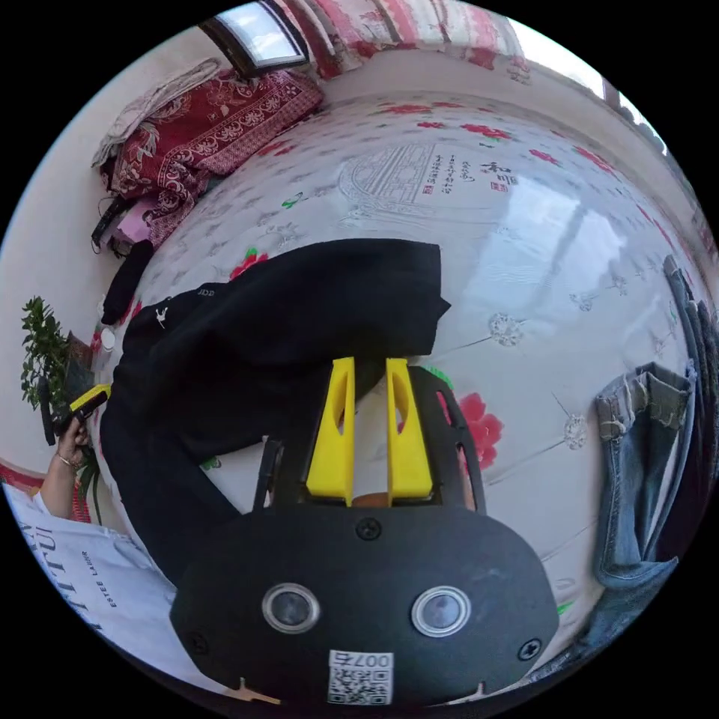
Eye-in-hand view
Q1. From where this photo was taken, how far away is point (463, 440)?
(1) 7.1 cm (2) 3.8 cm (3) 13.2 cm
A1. 1

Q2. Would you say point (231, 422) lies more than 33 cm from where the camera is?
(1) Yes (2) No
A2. 2

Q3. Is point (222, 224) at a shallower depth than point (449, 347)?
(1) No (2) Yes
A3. 1

